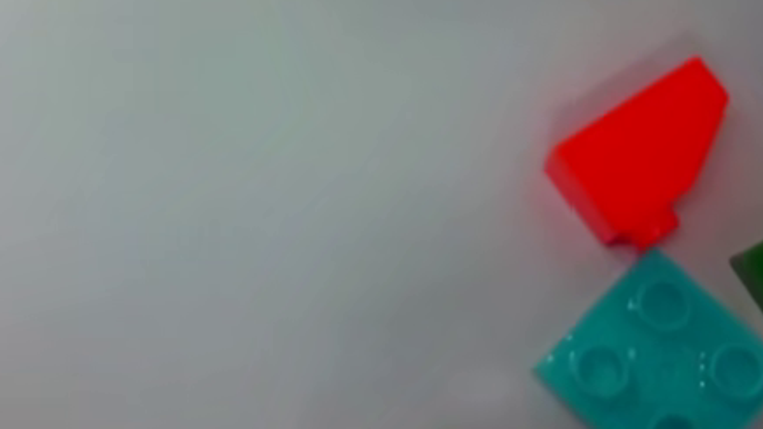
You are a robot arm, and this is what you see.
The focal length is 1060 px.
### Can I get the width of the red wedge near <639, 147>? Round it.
2 centimetres.

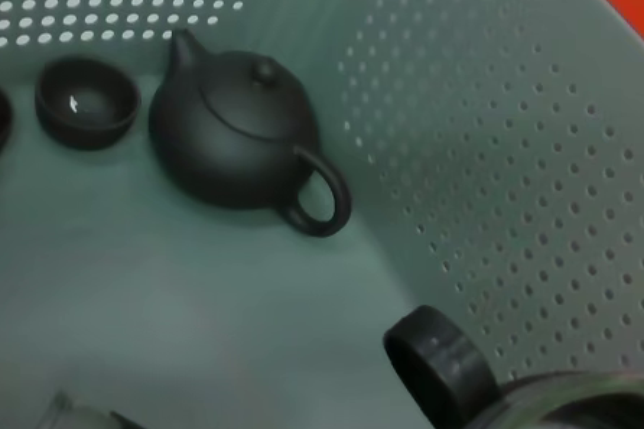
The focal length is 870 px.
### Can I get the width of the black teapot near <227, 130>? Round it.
8 centimetres.

